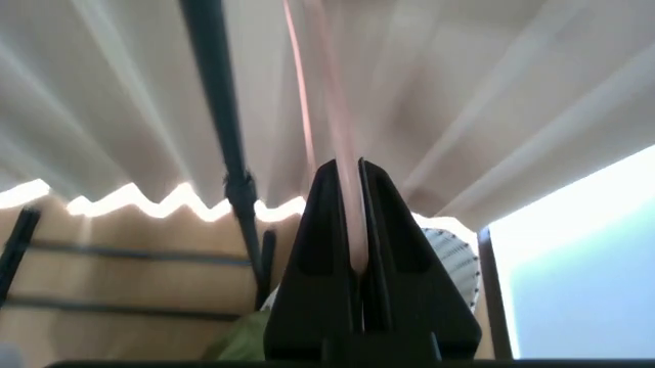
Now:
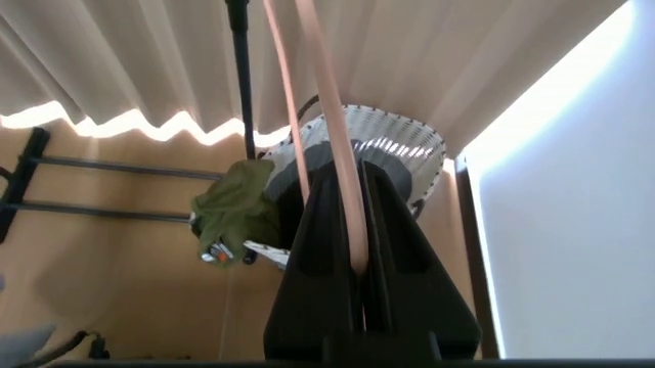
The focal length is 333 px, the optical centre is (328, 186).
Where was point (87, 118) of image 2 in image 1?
[81, 194]
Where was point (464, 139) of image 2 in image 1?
[486, 218]
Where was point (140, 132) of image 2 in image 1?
[137, 208]
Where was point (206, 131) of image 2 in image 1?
[209, 205]
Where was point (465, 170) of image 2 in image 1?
[488, 241]
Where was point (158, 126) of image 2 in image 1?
[157, 201]
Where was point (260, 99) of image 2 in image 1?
[267, 182]
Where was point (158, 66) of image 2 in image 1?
[154, 158]
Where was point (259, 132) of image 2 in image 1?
[266, 206]
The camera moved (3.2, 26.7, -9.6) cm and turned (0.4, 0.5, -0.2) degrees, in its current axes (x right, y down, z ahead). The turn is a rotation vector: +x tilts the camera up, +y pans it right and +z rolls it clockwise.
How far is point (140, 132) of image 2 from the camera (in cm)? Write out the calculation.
Same point in image 1: (137, 208)
Lens distortion: small
With the camera's turn undone = (137, 208) rotated by (-0.4, -0.5, 0.2) degrees = (133, 210)
Disparity in y = 210 - 132 = 78 px
Pixels from centre = 210 - 186 = 24 px
Depth = (focal length * move down - pixels from centre * move ahead) / disparity = (333 * 26.7 - 24 * (-9.6)) / 78 = (8891.1 - (-230.4)) / 78 = 9121.5 / 78 = 116.9 cm
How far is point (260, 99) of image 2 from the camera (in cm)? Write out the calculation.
Same point in image 1: (267, 182)
Lens distortion: small
With the camera's turn undone = (267, 182) rotated by (-0.4, -0.5, 0.2) degrees = (264, 184)
Disparity in y = 184 - 99 = 85 px
Pixels from centre = 184 - 186 = -2 px
Depth = (focal length * move down - pixels from centre * move ahead) / disparity = (333 * 26.7 - (-2) * (-9.6)) / 85 = (8891.1 - 19.2) / 85 = 8871.9 / 85 = 104.4 cm
